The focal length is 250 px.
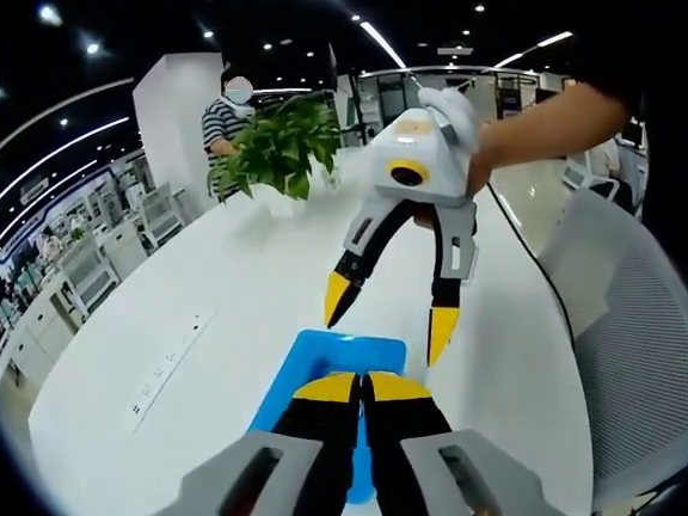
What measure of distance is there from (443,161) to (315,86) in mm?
5747

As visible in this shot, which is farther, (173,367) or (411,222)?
(411,222)

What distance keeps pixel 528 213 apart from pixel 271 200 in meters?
2.38

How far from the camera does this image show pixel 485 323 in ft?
0.95

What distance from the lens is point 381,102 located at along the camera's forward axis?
540.8 centimetres

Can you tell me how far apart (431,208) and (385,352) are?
15.5cm

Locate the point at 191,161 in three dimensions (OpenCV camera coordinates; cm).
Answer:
(-183.4, -113.8, 246.5)

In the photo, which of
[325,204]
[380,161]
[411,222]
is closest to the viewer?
[380,161]

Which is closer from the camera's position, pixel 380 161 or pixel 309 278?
pixel 380 161

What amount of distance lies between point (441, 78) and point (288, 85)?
354.6cm

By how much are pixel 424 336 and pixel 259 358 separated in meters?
0.23

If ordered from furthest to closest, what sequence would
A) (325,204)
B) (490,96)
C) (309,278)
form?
(490,96), (325,204), (309,278)

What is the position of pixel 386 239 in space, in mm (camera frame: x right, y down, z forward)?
(38, -17, 223)

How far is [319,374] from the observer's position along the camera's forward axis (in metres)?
0.28

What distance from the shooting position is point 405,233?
53.0 centimetres

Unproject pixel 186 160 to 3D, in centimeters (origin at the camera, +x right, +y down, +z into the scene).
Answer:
(-187.9, -114.3, 241.5)

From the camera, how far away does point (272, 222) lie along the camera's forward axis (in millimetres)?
737

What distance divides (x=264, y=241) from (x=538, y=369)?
0.63 meters

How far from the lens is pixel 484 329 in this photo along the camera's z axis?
0.28 meters

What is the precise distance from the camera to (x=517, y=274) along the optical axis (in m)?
0.35

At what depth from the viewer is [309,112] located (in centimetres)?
63.1

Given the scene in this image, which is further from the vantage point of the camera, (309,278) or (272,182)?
(272,182)

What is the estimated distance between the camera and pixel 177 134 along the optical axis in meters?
2.25
